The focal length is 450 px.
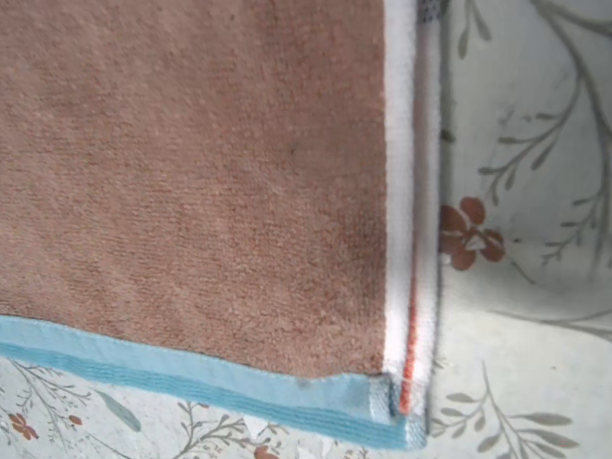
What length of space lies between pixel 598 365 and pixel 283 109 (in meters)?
0.099

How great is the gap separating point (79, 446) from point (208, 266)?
0.152m

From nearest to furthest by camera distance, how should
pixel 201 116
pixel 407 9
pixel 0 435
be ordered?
pixel 407 9
pixel 201 116
pixel 0 435

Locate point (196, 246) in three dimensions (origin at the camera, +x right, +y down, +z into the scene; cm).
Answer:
(-3.2, 0.5, 13.7)

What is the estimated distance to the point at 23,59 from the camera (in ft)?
0.445

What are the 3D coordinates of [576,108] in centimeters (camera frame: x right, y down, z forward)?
(5.6, -2.3, 9.3)

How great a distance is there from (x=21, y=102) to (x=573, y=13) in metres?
0.146

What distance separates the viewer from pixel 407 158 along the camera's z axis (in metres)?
0.108

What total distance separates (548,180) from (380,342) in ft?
0.193

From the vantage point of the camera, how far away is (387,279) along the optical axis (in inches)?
4.71

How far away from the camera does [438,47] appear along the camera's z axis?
0.326ft

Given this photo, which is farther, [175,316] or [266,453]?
[266,453]

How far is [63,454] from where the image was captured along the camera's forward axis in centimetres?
23.6

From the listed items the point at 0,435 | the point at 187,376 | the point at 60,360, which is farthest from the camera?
the point at 0,435

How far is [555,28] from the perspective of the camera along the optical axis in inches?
3.56

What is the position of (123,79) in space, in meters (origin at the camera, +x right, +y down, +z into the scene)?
(-0.049, -0.037, 0.127)

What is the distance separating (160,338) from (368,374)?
0.073 metres

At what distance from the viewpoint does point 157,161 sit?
0.132m

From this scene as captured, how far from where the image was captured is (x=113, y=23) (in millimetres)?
122

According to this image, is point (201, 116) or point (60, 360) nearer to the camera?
point (201, 116)

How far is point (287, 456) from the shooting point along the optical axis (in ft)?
0.546

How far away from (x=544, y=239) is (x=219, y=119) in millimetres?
84

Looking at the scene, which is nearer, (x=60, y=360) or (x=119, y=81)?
(x=119, y=81)
